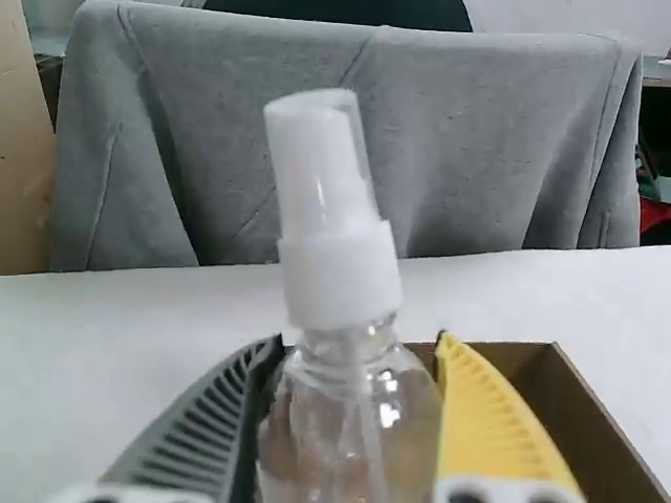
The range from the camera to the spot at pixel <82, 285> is 38.8 centimetres.
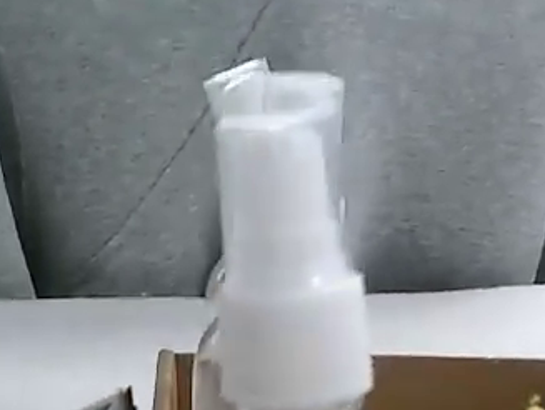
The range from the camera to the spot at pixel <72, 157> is 44.2 centimetres.
